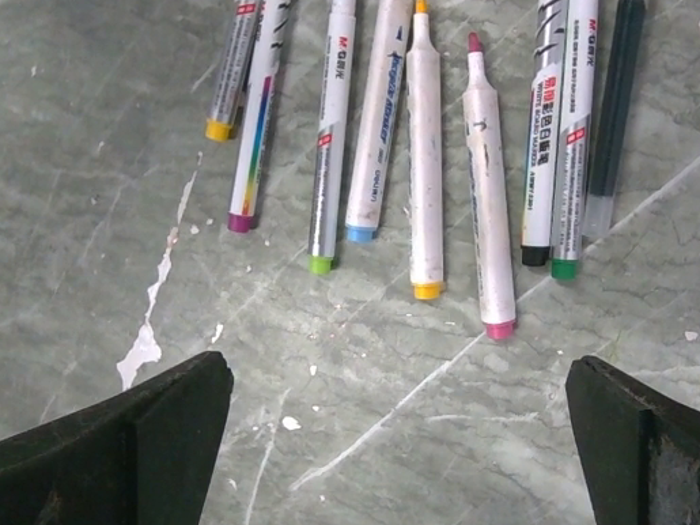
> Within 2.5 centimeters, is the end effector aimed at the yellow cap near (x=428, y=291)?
No
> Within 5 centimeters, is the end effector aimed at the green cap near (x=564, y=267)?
No
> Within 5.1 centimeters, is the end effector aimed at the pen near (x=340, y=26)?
Yes
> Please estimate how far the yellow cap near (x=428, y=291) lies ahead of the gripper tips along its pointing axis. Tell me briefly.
The approach depth from the fingertips to the yellow cap near (x=428, y=291) is about 6.8 centimeters.
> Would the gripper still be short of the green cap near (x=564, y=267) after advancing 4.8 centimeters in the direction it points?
Yes
